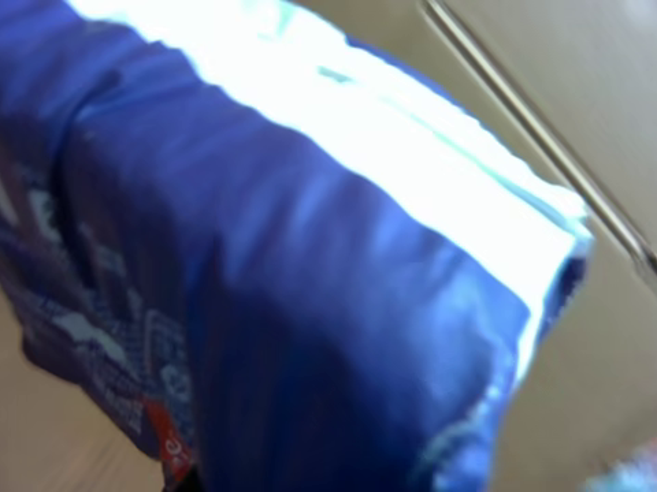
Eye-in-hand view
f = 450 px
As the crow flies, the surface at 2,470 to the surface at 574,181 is 0.553 meters.
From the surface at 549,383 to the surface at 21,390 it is 0.551 meters.
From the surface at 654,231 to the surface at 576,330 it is 0.135 meters.
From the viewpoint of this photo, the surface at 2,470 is 0.246 meters away.
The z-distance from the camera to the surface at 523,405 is 0.566 meters.
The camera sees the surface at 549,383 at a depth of 0.555 meters.
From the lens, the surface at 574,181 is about 0.490 meters away.
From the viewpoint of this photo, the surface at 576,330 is 0.534 meters away.
